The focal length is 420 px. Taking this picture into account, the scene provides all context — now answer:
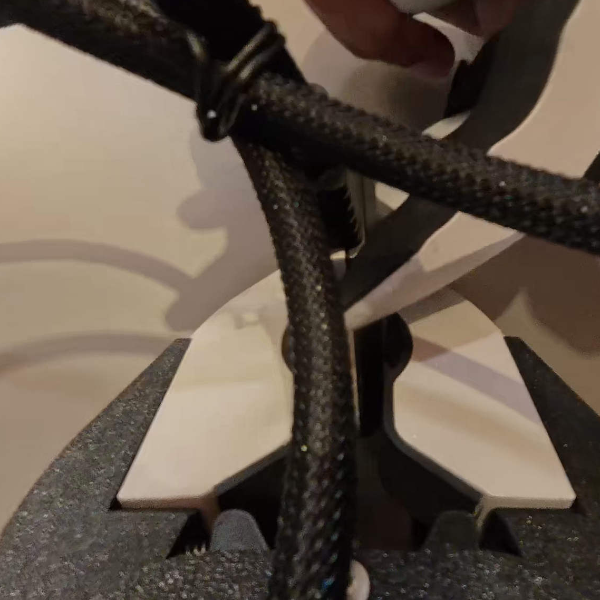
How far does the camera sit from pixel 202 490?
66mm

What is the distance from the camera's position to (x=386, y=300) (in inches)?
3.28

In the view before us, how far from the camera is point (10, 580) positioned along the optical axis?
59 mm

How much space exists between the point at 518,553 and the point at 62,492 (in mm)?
66

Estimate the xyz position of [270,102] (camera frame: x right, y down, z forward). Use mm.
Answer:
(-3, -26, 56)

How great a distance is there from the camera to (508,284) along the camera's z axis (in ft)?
0.558

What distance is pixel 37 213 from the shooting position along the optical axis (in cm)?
15.8

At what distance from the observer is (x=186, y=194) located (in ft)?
0.545

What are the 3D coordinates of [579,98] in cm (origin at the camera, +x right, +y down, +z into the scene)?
(5.5, -3.9, 7.7)

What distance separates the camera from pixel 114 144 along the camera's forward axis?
168mm

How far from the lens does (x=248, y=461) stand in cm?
6.9

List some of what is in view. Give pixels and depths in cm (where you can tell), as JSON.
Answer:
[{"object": "black braided cable", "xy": [312, 366]}, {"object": "thin dark slab", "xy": [370, 387], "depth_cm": 11.8}, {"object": "pale worktop", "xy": [6, 229], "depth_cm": 15.5}]
